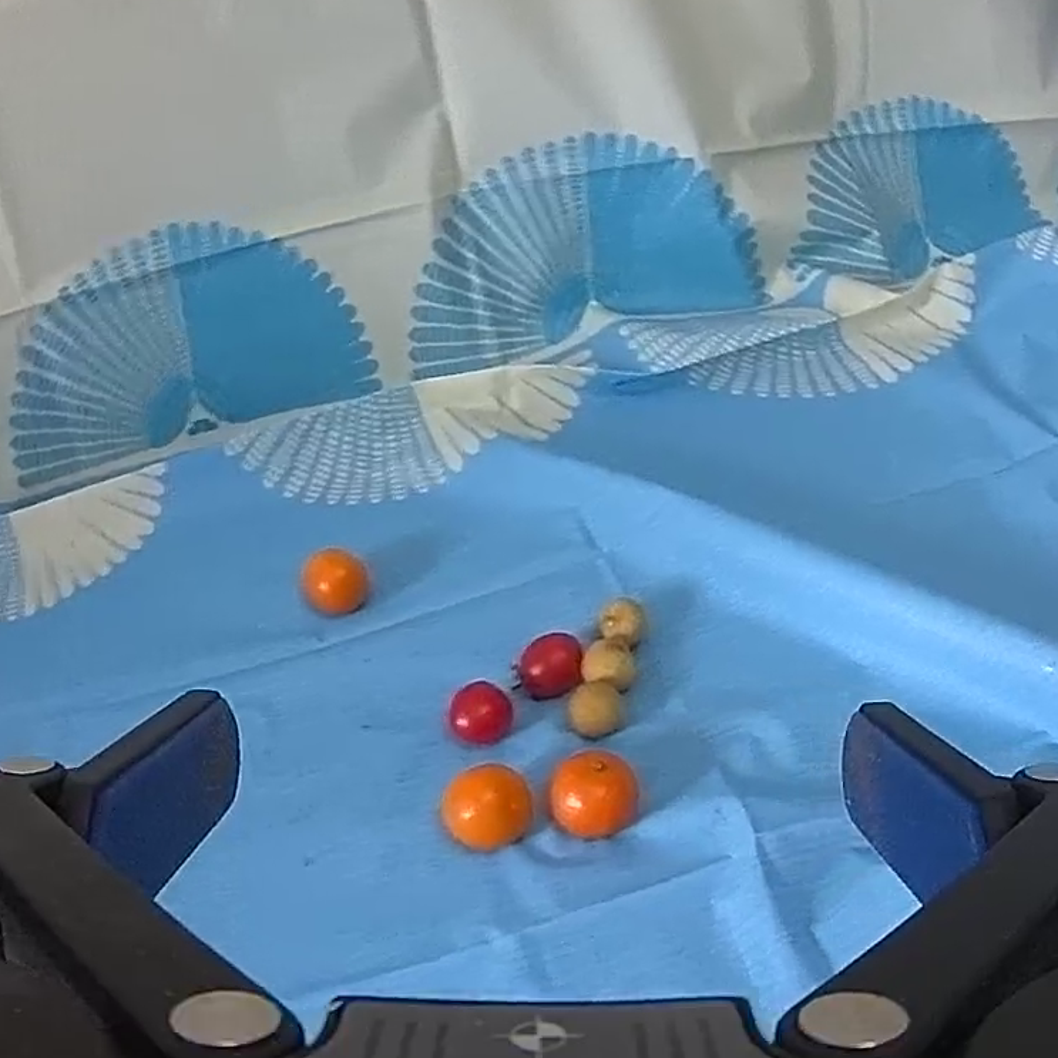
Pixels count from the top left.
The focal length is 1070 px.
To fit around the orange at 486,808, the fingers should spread 1.6 in.
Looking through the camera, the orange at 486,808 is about 17.0 in away.
